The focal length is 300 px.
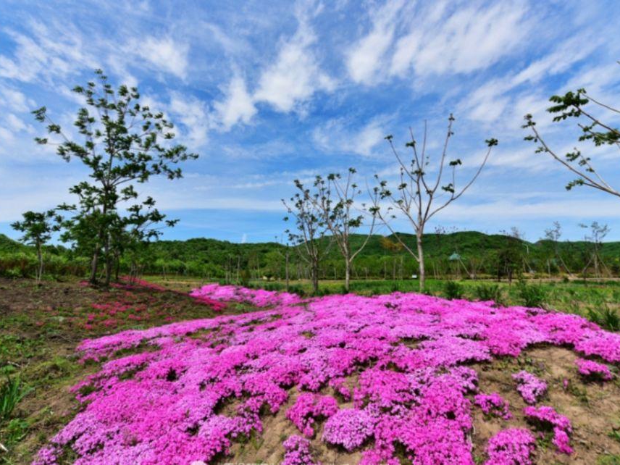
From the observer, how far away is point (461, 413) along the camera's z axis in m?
4.12

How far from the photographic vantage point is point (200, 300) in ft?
71.0

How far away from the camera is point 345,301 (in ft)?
40.1

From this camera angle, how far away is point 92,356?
8.93 metres

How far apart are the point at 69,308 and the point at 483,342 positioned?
60.2 ft

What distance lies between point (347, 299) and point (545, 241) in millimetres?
75375

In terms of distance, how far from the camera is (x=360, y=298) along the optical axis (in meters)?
12.9

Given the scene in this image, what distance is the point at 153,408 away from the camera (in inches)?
210

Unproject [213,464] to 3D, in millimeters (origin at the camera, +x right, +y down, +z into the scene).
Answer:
(-1295, 3105, 3947)

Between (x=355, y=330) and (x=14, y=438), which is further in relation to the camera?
(x=355, y=330)

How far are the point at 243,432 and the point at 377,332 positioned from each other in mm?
3629

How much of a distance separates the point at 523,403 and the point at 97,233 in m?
24.4

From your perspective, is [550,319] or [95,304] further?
[95,304]

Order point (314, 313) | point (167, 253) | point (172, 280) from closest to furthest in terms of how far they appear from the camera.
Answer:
1. point (314, 313)
2. point (172, 280)
3. point (167, 253)

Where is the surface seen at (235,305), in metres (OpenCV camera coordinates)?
(-5.72, 5.64, 22.76)

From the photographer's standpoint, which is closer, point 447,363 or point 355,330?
point 447,363

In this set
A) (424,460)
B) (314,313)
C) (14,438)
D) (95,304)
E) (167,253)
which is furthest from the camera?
(167,253)

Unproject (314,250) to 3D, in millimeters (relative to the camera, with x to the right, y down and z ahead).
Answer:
(356, 1611, 26009)

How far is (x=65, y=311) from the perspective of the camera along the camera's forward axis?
14.6 metres

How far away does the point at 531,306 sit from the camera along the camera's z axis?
8796 mm

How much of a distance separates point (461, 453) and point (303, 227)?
924 inches

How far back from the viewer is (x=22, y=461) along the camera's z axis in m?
4.31

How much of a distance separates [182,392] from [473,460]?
191 inches
